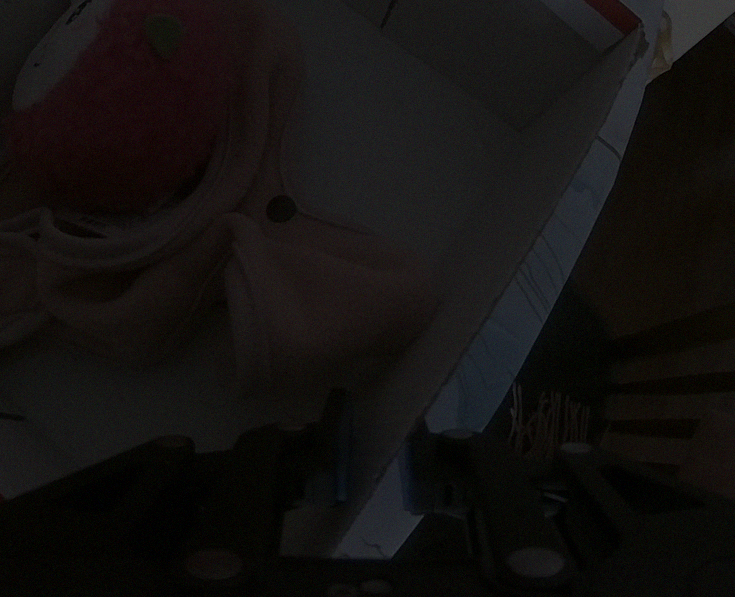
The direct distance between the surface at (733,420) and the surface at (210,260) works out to 43 cm.
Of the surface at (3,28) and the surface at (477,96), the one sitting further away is the surface at (477,96).
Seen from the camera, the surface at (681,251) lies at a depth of 127 cm.
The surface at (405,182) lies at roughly 24 cm from the camera.
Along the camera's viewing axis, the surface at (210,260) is 19 cm out.
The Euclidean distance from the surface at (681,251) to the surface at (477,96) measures 127 cm.
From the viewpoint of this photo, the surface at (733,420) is 38 cm away.
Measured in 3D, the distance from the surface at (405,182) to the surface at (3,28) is 18 cm.
